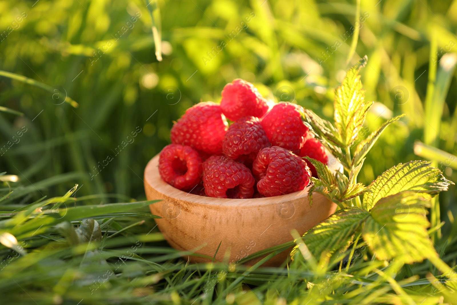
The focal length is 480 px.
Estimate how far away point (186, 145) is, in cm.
22.8
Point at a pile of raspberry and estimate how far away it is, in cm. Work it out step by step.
Position in the image: (241, 147)
Opposite edges: (161, 151), (322, 144)
Apparent size = √((322 − 161)² + (151 − 144)²) = 161 px
True size ≈ 7.3 cm
Distance = focal length × true size / apparent size = 480 × 7.3 / 161 = 21.8 cm
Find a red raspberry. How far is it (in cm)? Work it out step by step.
Position in the image: (280, 172)
Opposite edges: (252, 165), (309, 179)
Apparent size = √((309 − 252)² + (179 − 165)²) = 59 px
True size ≈ 2.4 cm
Distance = focal length × true size / apparent size = 480 × 2.4 / 59 = 19.5 cm
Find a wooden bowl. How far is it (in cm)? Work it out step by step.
Position in the image: (232, 219)
Opposite edges: (151, 212), (333, 212)
Apparent size = 333 − 151 = 182 px
True size ≈ 7.6 cm
Distance = focal length × true size / apparent size = 480 × 7.6 / 182 = 20.0 cm
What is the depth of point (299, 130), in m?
0.216
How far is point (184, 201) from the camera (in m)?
0.201
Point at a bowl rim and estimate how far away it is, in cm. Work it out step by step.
Position in the image: (211, 201)
Opposite edges: (144, 183), (340, 169)
Apparent size = √((340 − 144)² + (183 − 169)²) = 196 px
True size ≈ 8.4 cm
Distance = focal length × true size / apparent size = 480 × 8.4 / 196 = 20.6 cm
